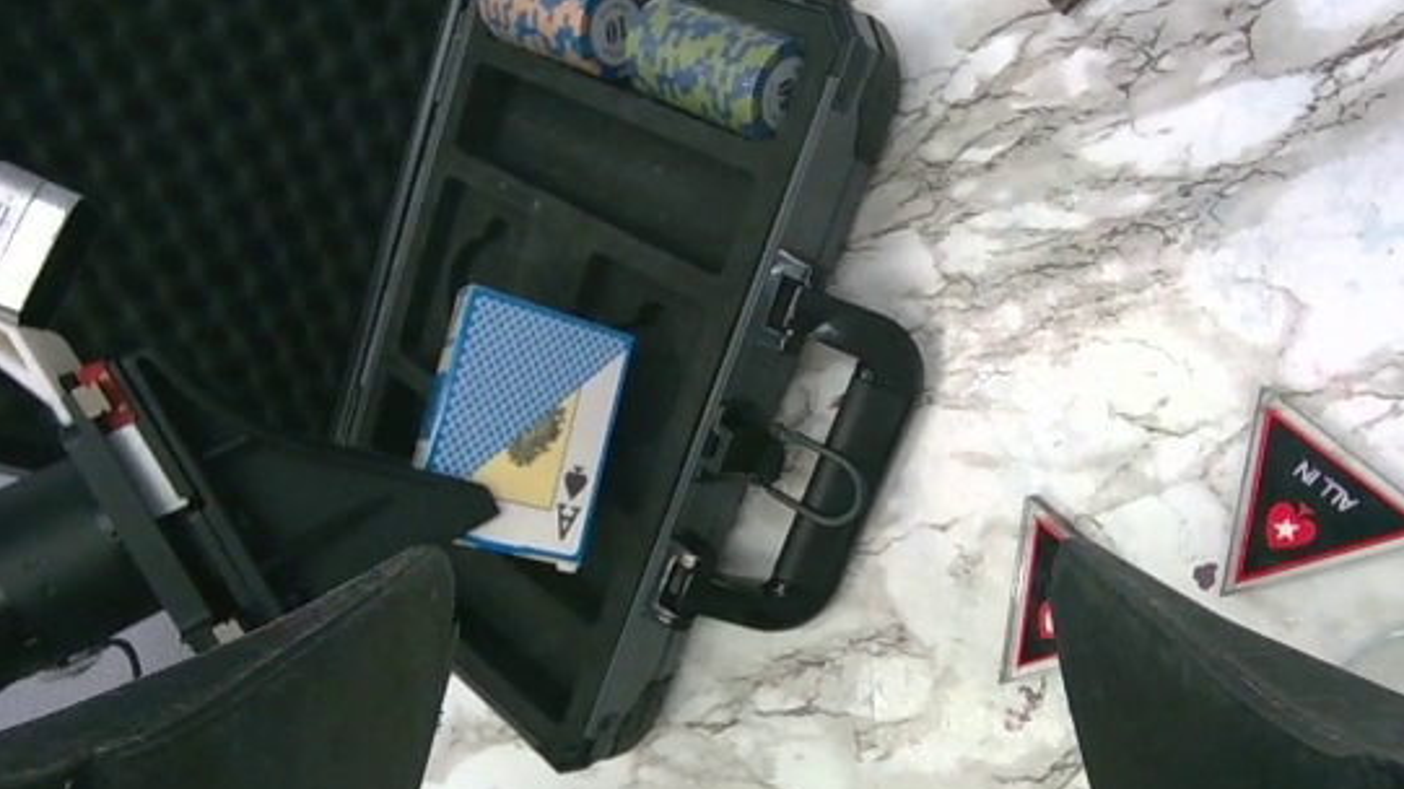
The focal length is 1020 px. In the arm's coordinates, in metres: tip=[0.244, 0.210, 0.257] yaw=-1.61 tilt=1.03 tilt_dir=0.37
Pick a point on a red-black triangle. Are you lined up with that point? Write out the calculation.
Red-black triangle: pixel (1317, 509)
Going straight down, the gripper lands at: (1172, 512)
Error right in the image ≈ 0.046 m
Error up in the image ≈ 0.001 m
Image right, in the arm's axes = (cos(yaw), sin(yaw)) = (cos(-1.61), sin(-1.61)) = (-0.039, -0.999)
Image up, in the arm's axes = (-sin(yaw), cos(yaw)) = (0.999, -0.039)
Move = error right × image right + error up × image up = 0.046 × (-0.039, -0.999) + 0.001 × (0.999, -0.039) = (-0.001, -0.046) m
Target = tip + move = (0.244, 0.210) + (-0.001, -0.046) = (0.243, 0.164) m
Distance to move = √((-0.001)² + (-0.046)²) = 0.046 m
Lined up (within 0.02 m)? 0.046 ≥ 0.02, so no
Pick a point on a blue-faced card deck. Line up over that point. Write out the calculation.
Blue-faced card deck: pixel (520, 416)
Going straight down, the gripper lands at: (1172, 512)
Error right in the image ≈ -0.199 m
Error up in the image ≈ 0.038 m
Image right, in the arm's axes = (cos(yaw), sin(yaw)) = (cos(-1.61), sin(-1.61)) = (-0.039, -0.999)
Image up, in the arm's axes = (-sin(yaw), cos(yaw)) = (0.999, -0.039)
Move = error right × image right + error up × image up = -0.199 × (-0.039, -0.999) + 0.038 × (0.999, -0.039) = (0.046, 0.197) m
Target = tip + move = (0.244, 0.210) + (0.046, 0.197) = (0.290, 0.407) m
Distance to move = √(0.046² + 0.197²) = 0.202 m
Lined up before moving (within 0.02 m)? 0.202 ≥ 0.02, so no
